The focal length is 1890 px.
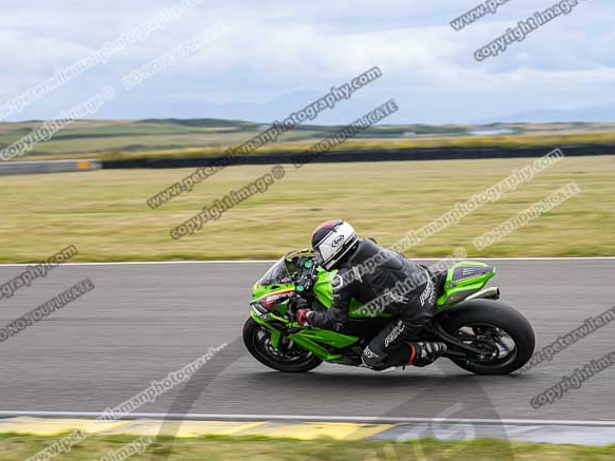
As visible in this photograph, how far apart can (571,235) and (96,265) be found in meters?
8.43

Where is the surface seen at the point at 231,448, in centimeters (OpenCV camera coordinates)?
(-50, 144, 1242)

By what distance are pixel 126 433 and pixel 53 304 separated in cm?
1110

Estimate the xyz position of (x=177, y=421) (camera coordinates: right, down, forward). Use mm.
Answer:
(-994, 1462, 14474)

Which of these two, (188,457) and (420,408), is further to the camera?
(420,408)

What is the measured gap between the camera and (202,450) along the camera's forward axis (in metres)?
12.4

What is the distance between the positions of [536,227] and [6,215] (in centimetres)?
1648

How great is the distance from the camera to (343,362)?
1632 centimetres

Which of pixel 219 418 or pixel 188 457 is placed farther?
pixel 219 418

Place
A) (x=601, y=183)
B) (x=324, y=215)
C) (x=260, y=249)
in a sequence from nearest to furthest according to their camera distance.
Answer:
(x=260, y=249) < (x=324, y=215) < (x=601, y=183)

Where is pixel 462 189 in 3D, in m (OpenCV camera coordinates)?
(4.34, -1.15, 52.69)

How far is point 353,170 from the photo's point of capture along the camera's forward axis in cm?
6909

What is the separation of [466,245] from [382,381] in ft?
53.8

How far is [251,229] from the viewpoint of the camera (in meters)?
39.0

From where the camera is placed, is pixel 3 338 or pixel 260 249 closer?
pixel 3 338

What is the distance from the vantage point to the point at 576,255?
29.3m

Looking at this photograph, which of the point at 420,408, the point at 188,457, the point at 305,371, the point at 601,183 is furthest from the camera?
the point at 601,183

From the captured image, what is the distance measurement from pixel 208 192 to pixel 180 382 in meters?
42.1

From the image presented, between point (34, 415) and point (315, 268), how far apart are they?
2903 mm

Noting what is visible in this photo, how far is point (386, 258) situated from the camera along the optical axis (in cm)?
1578

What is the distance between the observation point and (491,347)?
16.0m

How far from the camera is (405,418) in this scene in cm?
1396

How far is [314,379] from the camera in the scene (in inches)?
656
